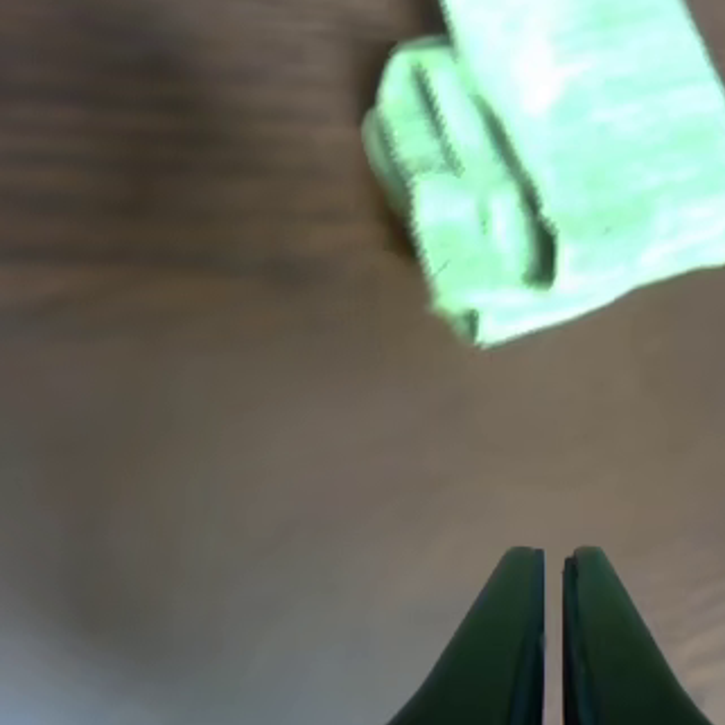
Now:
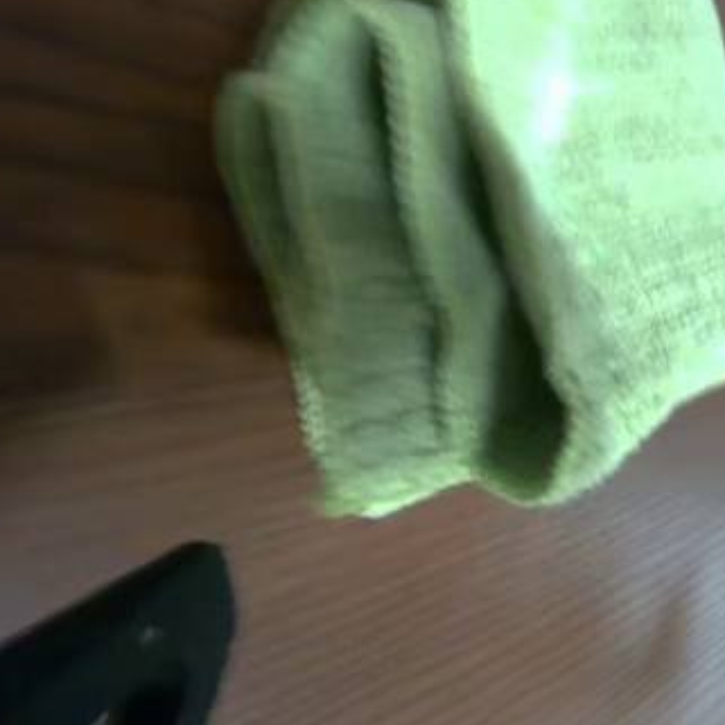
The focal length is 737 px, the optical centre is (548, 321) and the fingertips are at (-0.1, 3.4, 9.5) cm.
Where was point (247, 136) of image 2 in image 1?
[377, 140]
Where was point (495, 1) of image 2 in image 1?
[485, 32]
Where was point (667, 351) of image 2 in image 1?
[650, 211]
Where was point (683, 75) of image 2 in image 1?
[648, 44]
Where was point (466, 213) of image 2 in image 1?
[493, 151]
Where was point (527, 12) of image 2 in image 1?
[510, 34]
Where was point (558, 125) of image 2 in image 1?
[553, 94]
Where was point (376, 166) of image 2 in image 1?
[437, 135]
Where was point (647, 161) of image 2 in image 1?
[625, 103]
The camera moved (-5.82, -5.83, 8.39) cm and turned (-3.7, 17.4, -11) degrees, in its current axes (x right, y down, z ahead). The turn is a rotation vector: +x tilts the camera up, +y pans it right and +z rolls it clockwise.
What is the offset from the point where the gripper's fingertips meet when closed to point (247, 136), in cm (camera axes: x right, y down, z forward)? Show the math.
In image 1: (377, 140)
Lens distortion: small
Without the rotation = (377, 140) rotated by (3.7, -17.4, 11) degrees = (160, 6)
Disparity in y = 6 − 136 = -130 px
Pixels from centre = 6 − 321 = -315 px
Depth = (focal length × move down − pixels from centre × move ahead) / disparity = (737 × (-5.83) − (-315) × 8.39) / (-130) = (-4296.71 − (-2642.85)) / (-130) = -1653.86 / (-130) = 12.7 cm
Right of the camera = (x − centre x) × depth / focal length = (247 − 548) × 12.7 / 737 = -5.2 cm
Down from the camera = (y − centre y) × depth / focal length = (136 − 321) × 12.7 / 737 = -3.2 cm
Offset = (right, down, depth) − fingertips = (-5.2, -3.2, 12.7) − (-0.1, 3.4, 9.5) = (-5.1, -6.6, 3.2) cm
Between the fingers? no
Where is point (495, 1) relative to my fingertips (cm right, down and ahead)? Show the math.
In image 1: (485, 32)
Lens distortion: small
Without the rotation = (485, 32) rotated by (3.7, -17.4, 11) degrees = (311, -76)
Disparity in x = 311 − 495 = -184 px
Pixels from centre = 311 − 548 = -237 px
Depth = (focal length × move right − pixels from centre × move ahead) / disparity = (737 × (-5.82) − (-237) × 8.39) / (-184) = (-4289.34 − (-1988.43)) / (-184) = -2300.91 / (-184) = 12.5 cm
Right of the camera = (x − centre x) × depth / focal length = (495 − 548) × 12.5 / 737 = -0.9 cm
Down from the camera = (y − centre y) × depth / focal length = (1 − 321) × 12.5 / 737 = -5.4 cm
Offset = (right, down, depth) − fingertips = (-0.9, -5.4, 12.5) − (-0.1, 3.4, 9.5) = (-0.8, -8.8, 3.0) cm
Between the fingers? no
